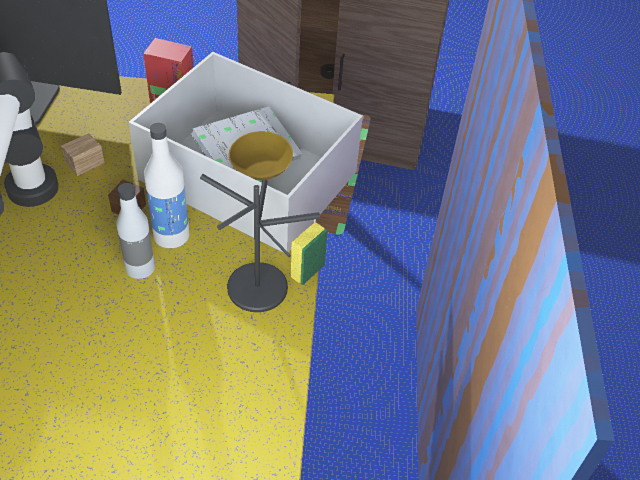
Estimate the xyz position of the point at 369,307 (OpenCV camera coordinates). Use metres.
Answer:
(0.166, 0.227, 2.763)

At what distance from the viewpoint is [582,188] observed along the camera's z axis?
3194 mm

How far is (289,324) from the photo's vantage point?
1621mm

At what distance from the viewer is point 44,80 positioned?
1.944 metres

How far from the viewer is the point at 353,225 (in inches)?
118.28

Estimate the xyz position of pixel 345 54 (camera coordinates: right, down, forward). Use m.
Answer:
(0.089, -0.651, 2.883)

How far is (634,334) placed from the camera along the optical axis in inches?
108.11

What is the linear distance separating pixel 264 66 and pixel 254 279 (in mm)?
1381

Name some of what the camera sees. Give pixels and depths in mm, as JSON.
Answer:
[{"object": "bottle", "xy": [166, 192], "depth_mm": 1608}, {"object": "block", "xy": [83, 154], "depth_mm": 1829}]

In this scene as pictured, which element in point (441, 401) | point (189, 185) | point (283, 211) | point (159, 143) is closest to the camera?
point (159, 143)

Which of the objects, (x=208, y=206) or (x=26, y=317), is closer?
(x=26, y=317)

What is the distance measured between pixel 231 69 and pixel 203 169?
0.324 meters

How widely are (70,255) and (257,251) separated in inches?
16.49

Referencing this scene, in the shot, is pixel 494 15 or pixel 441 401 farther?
pixel 441 401

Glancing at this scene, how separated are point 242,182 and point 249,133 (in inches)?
6.61

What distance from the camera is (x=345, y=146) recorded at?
177.3 centimetres

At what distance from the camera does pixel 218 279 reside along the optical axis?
168.5 cm

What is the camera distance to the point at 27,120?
1.660m
